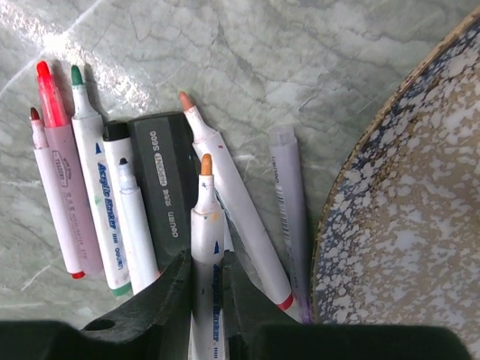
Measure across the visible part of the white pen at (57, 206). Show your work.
Actual size: about 8.7 cm
Edge pixels: (30, 109), (77, 278)
Apparent size = sqrt((77 - 30)^2 + (278 - 109)^2) = 175 px
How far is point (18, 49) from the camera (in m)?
0.148
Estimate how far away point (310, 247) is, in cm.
16.2
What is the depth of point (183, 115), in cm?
14.5
